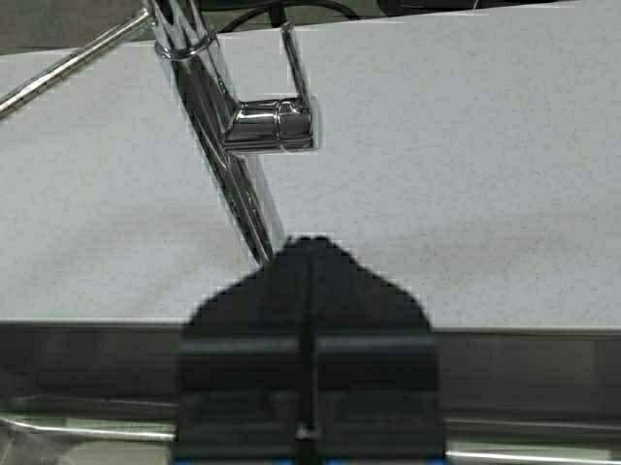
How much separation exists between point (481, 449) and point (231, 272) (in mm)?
257

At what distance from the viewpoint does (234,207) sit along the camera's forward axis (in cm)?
44.1

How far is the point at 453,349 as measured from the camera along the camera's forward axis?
1.599ft

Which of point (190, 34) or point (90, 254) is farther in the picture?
point (90, 254)

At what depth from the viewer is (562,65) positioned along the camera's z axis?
2.223ft

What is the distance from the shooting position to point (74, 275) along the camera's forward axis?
0.591m

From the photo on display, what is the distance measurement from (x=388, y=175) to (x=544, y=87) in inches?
7.94

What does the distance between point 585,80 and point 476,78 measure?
4.44 inches

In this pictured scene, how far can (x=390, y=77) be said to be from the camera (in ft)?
2.344

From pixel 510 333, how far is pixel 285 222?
232mm

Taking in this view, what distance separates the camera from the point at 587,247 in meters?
0.516

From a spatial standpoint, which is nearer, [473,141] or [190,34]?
[190,34]

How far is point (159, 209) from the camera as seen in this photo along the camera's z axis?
2.071ft

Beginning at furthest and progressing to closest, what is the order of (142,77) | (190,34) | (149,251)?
(142,77) > (149,251) > (190,34)

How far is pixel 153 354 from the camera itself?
0.540 meters

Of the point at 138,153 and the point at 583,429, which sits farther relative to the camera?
the point at 138,153

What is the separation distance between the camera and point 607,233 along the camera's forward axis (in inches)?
20.55

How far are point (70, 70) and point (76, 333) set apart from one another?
0.281 metres

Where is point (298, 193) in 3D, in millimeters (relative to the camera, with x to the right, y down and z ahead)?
(-38, -24, 614)

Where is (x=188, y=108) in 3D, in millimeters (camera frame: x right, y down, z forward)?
(-91, -68, 382)

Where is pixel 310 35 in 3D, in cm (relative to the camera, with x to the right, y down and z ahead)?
(-3.5, -23.6, 80.2)

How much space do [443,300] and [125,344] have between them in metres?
0.277

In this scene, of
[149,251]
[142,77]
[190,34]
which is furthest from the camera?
[142,77]
